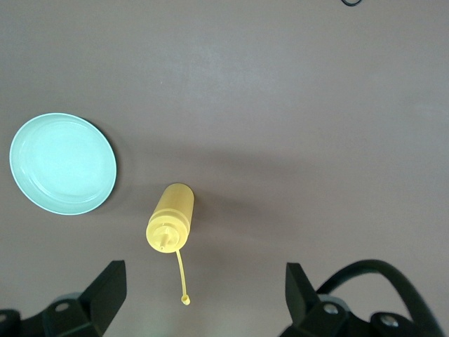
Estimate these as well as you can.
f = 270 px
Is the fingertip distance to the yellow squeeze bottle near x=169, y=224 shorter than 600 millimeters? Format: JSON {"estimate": true}
